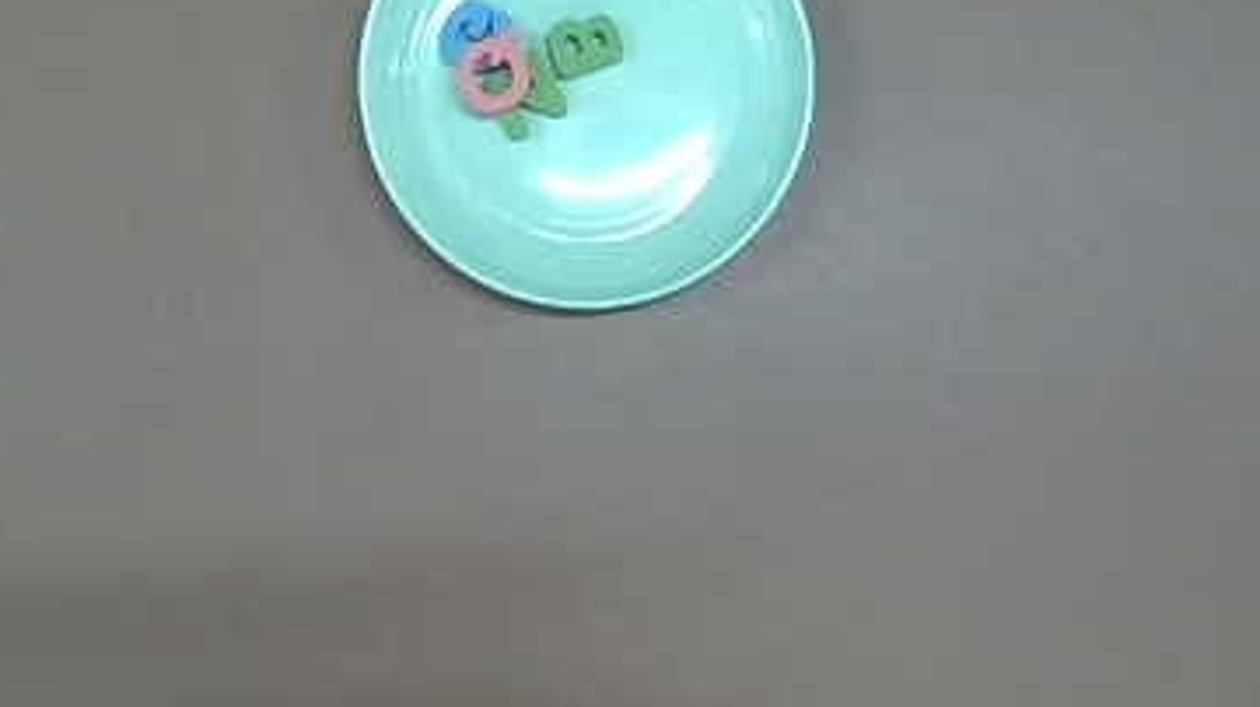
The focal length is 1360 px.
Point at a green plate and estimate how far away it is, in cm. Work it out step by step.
Pixel: (670, 187)
Edge pixels: (358, 82), (817, 82)
Size in the image = 817 - 358 = 459 px
Real size ~ 20.0 cm
Distance = focal length * real size / size in the image = 1360 * 20.0 / 459 = 59.3 cm
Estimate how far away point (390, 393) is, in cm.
61.8
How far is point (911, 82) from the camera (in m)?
0.61
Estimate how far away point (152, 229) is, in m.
0.61
